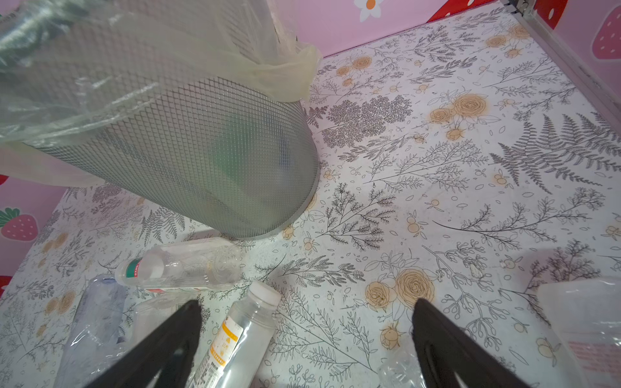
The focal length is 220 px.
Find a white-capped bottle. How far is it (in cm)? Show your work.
Pixel: (229, 365)
Endpoints: (218, 330), (263, 354)
Size in pixels = sqrt((263 - 218)^2 + (354 - 330)^2) = 51 px
Actual size ≈ 5.6 cm
Depth = focal length * actual size / size in pixels = 220 * 5.6 / 51 = 24.2 cm
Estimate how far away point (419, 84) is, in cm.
38.0
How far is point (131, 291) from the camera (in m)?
0.385
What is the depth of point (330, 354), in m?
0.245
